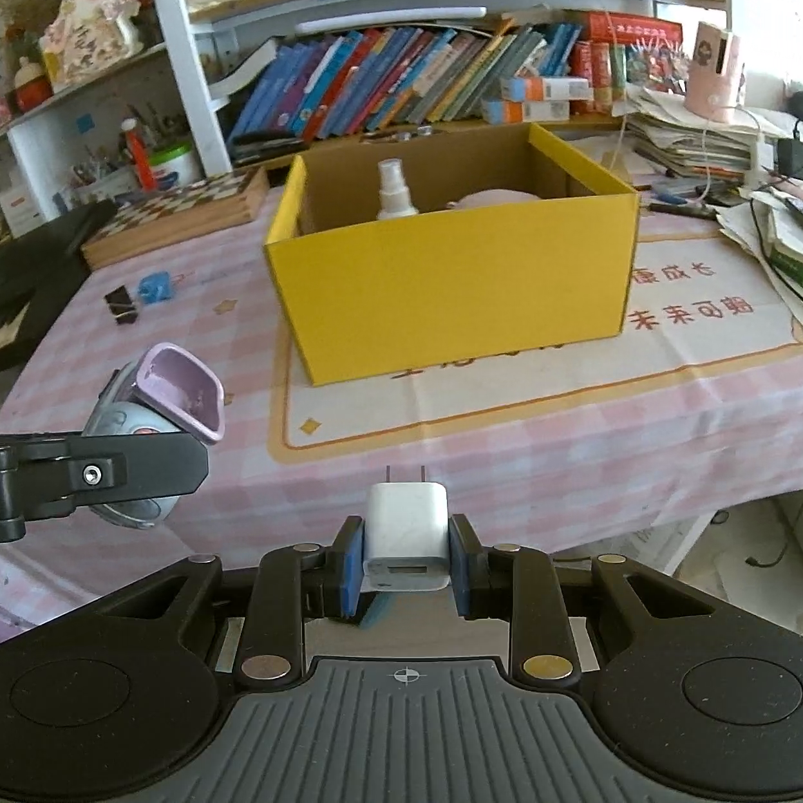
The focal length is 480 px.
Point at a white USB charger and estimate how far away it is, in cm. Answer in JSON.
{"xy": [407, 536], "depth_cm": 12.9}
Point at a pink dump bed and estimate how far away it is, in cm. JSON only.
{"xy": [184, 390], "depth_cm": 14.5}
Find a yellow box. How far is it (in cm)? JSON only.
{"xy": [452, 287], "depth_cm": 30.0}
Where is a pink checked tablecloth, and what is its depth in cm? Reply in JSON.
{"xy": [471, 455], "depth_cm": 29.0}
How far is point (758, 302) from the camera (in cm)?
35.7
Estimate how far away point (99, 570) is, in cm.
35.7
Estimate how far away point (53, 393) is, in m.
0.40
